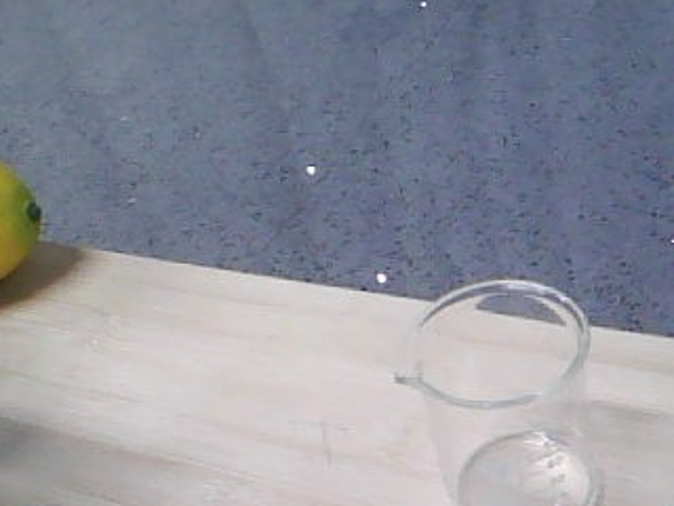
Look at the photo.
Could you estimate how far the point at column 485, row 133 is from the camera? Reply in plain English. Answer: Close to 50.9 cm.
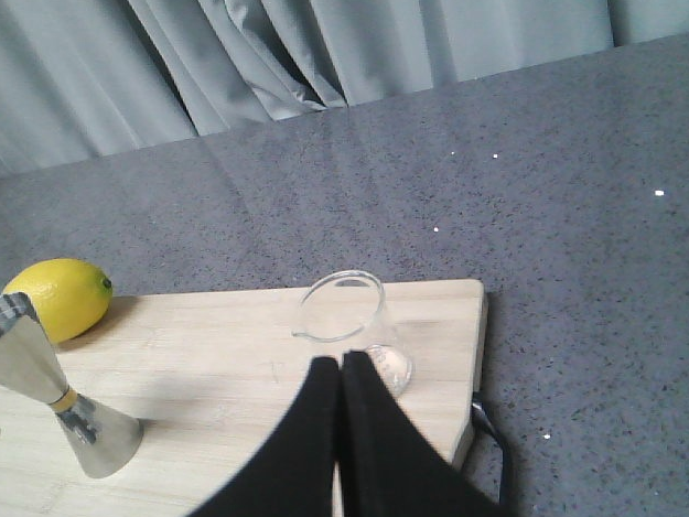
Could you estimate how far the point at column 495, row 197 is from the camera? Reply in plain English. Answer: Close to 42.8 cm.
